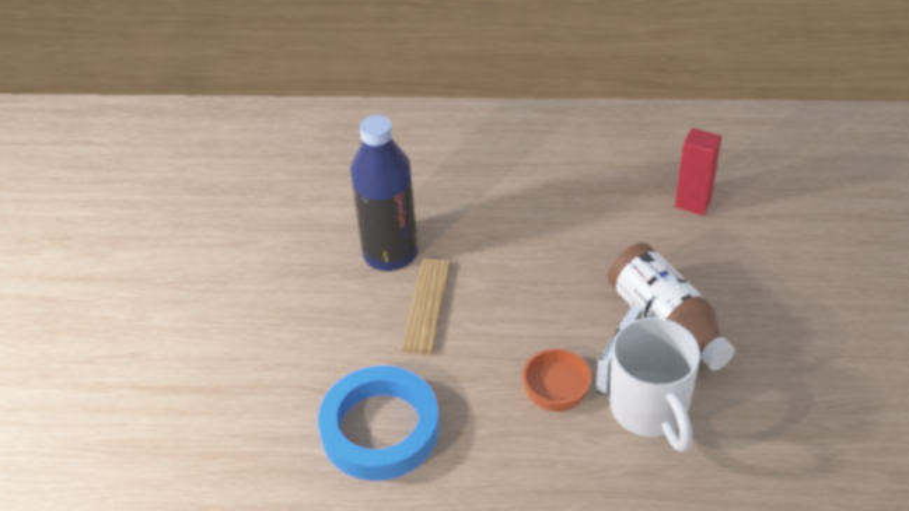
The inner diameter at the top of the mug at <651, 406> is 2.9 inches.
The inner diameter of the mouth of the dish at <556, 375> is 2.3 inches.
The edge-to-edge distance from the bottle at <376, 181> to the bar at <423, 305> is 0.4 inches.
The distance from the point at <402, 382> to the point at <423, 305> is 4.3 inches.
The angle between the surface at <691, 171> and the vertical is 0°.
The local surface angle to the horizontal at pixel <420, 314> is 0°.
